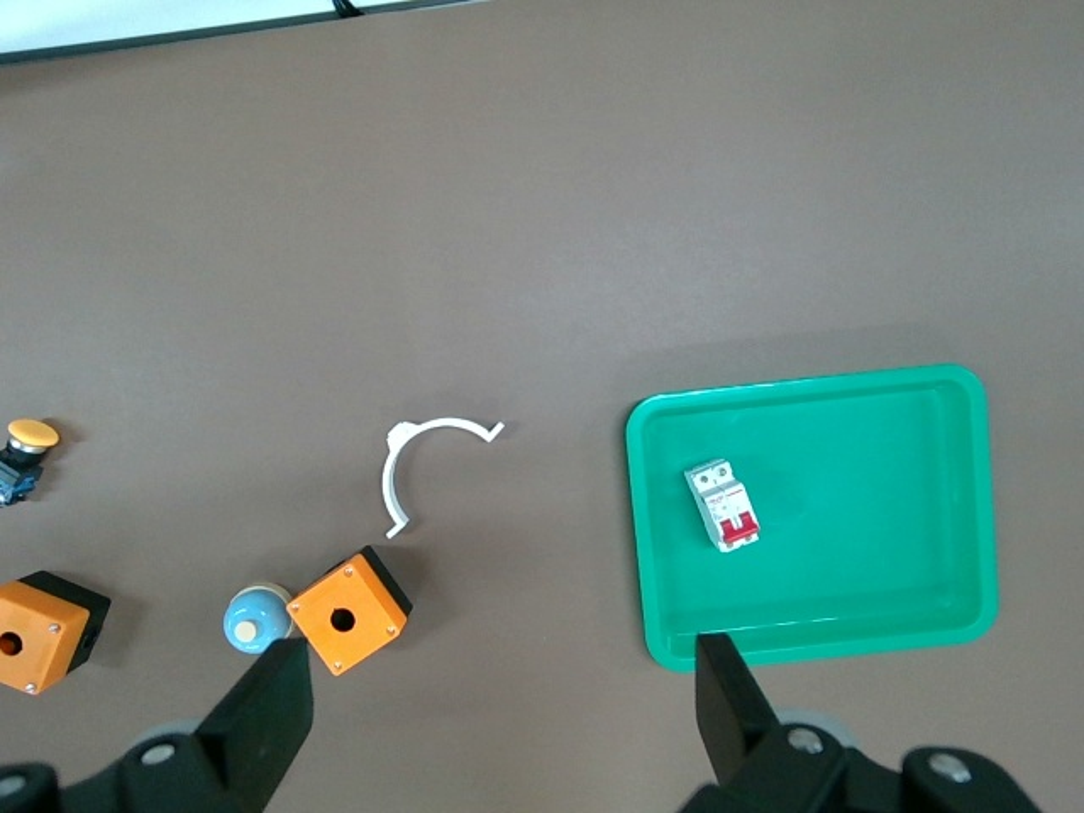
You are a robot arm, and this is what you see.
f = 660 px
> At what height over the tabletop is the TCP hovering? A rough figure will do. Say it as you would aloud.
forty-six centimetres
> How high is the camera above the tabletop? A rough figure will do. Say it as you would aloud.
sixty-two centimetres
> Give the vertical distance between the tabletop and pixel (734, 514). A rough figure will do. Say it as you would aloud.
six centimetres
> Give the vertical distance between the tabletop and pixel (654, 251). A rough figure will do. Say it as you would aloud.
zero centimetres
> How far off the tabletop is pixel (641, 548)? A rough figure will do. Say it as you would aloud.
two centimetres
